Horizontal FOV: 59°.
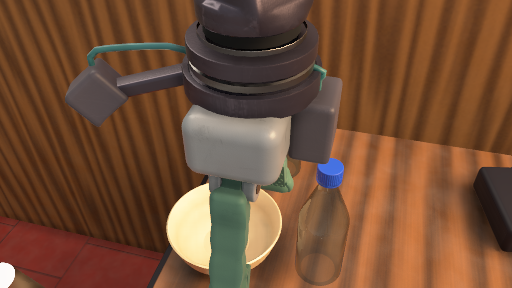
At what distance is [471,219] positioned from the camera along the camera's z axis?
651 mm

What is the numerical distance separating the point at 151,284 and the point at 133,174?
75.4cm

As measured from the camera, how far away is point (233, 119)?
0.667 ft

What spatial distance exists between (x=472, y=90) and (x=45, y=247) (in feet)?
4.76

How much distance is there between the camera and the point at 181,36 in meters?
1.00

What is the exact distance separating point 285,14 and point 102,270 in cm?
151.5

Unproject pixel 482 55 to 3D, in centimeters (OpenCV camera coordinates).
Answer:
(42.6, -16.6, 84.8)

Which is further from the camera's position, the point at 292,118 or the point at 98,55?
the point at 98,55

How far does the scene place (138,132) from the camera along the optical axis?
1227 millimetres

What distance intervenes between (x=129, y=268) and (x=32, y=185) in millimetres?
432

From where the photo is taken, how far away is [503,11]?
0.79m

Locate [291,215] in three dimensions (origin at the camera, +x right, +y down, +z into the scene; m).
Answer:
(0.052, 0.105, 0.660)

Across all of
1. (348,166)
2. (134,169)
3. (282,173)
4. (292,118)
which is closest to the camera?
(292,118)

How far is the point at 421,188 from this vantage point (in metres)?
0.70

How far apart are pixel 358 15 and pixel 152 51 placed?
0.47 m

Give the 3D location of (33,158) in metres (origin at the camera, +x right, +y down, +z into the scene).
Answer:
(-0.705, 0.046, 1.429)

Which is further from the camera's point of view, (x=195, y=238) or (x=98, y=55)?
(x=98, y=55)

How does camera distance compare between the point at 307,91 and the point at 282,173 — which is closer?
the point at 307,91

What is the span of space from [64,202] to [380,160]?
1.18 meters

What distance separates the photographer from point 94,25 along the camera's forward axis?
1.04m

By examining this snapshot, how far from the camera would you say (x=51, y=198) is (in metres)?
1.54

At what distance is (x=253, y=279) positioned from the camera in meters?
0.58

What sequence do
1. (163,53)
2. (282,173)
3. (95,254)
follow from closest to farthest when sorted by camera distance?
(282,173), (163,53), (95,254)
